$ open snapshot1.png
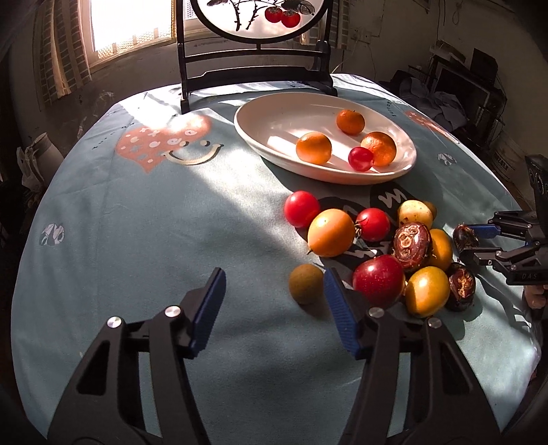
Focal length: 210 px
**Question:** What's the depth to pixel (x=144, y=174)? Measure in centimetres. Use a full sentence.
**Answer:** The distance between the lens and pixel (x=144, y=174) is 21.0 cm.

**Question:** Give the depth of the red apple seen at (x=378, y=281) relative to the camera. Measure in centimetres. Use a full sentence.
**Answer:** Seen from the camera, the red apple seen at (x=378, y=281) lies at a depth of 11.8 cm.

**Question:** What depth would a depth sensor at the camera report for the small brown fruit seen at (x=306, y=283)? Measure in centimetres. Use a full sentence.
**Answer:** Relative to the camera, the small brown fruit seen at (x=306, y=283) sits at a depth of 12.9 cm.

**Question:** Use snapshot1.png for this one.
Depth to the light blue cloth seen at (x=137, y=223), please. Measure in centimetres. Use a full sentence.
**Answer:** The light blue cloth seen at (x=137, y=223) has a depth from the camera of 16.8 cm.

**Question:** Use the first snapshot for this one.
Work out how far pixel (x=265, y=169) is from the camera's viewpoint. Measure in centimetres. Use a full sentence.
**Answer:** The camera depth at pixel (x=265, y=169) is 22.8 cm.

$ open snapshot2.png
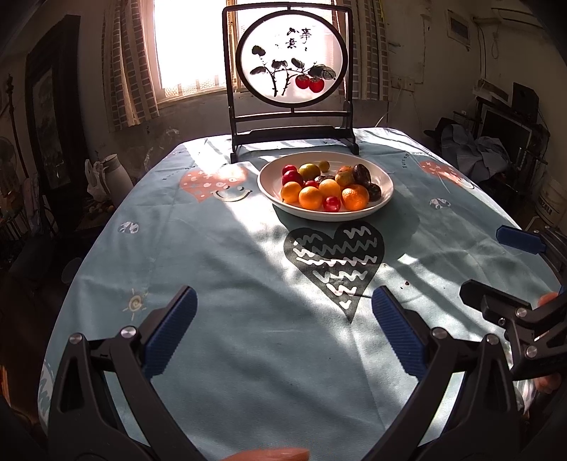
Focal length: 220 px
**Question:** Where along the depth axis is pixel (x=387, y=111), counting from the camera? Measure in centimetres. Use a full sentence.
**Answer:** From where the picture was taken, pixel (x=387, y=111) is about 110.1 cm away.

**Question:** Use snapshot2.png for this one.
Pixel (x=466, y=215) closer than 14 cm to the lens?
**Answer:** No

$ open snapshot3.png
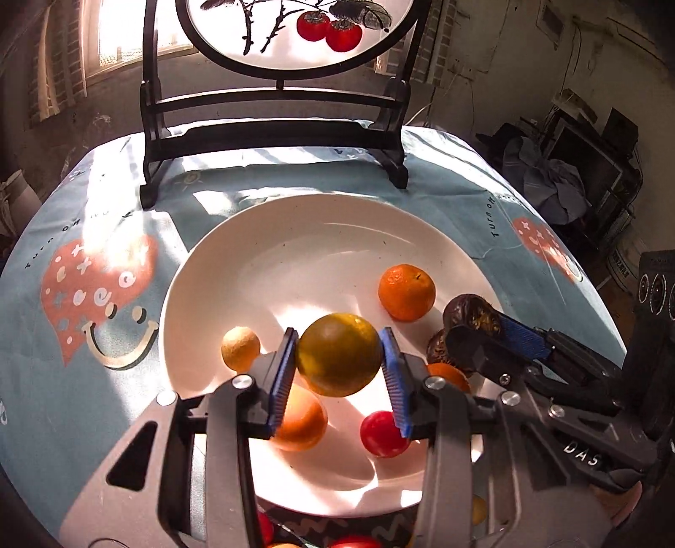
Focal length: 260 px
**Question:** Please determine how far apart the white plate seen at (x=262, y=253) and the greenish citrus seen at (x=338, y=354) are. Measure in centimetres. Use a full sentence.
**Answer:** Taking depth into account, the white plate seen at (x=262, y=253) and the greenish citrus seen at (x=338, y=354) are 13.5 cm apart.

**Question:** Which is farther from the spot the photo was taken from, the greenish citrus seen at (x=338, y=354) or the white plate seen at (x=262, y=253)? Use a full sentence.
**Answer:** In this photo, of the greenish citrus seen at (x=338, y=354) and the white plate seen at (x=262, y=253), the more distant one is the white plate.

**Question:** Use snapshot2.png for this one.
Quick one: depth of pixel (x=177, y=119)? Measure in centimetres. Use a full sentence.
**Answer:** Pixel (x=177, y=119) is at a depth of 104.1 cm.

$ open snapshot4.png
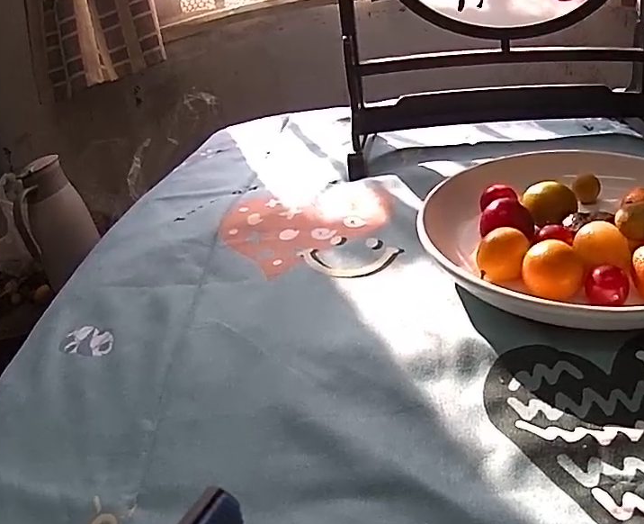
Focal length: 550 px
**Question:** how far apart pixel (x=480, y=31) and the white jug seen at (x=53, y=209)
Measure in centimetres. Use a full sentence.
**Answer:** The distance from pixel (x=480, y=31) to the white jug seen at (x=53, y=209) is 81.2 cm.

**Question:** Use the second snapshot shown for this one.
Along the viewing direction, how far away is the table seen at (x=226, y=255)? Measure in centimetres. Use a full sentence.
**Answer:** From where the picture was taken, the table seen at (x=226, y=255) is about 29.1 cm away.

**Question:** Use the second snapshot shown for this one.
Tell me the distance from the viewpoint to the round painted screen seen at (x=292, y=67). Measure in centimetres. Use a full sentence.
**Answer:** The round painted screen seen at (x=292, y=67) has a depth from the camera of 47.8 cm.

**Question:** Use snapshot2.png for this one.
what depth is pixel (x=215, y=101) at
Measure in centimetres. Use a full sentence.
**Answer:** Along the camera's viewing axis, pixel (x=215, y=101) is 102.3 cm out.

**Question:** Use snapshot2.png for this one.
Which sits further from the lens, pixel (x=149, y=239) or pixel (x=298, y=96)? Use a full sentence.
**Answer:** Comparing pixel (x=149, y=239) and pixel (x=298, y=96), the more distant object is pixel (x=298, y=96).

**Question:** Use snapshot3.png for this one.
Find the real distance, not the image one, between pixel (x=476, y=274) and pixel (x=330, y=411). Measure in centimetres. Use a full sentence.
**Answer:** The distance separating pixel (x=476, y=274) and pixel (x=330, y=411) is roughly 17.0 cm.

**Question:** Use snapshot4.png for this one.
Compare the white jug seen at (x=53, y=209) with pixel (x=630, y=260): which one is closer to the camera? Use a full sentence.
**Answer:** Between the white jug seen at (x=53, y=209) and pixel (x=630, y=260), the one more in the foreground is pixel (x=630, y=260).

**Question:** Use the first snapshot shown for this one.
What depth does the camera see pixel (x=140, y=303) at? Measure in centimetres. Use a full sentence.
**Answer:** Pixel (x=140, y=303) is at a depth of 12.5 cm.

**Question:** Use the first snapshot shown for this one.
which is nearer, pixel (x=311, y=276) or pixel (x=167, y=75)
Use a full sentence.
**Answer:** In the depth comparison of pixel (x=311, y=276) and pixel (x=167, y=75), the closer one is pixel (x=311, y=276).

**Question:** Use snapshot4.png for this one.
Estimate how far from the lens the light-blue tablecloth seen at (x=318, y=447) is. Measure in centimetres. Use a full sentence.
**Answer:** The distance from the camera to the light-blue tablecloth seen at (x=318, y=447) is 27.5 cm.

